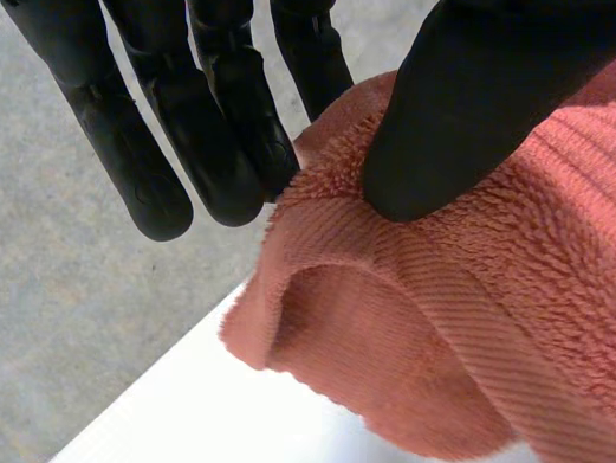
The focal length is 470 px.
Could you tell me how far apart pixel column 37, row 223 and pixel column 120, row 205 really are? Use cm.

I get 10 centimetres.

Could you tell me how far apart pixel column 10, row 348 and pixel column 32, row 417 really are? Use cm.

I get 9 centimetres.

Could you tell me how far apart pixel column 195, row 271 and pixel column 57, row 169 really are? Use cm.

I get 22 centimetres.

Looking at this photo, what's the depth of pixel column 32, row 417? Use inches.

Estimated at 22 inches.

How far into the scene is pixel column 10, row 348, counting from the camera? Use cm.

About 54 centimetres.

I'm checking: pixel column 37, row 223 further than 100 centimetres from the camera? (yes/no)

No.

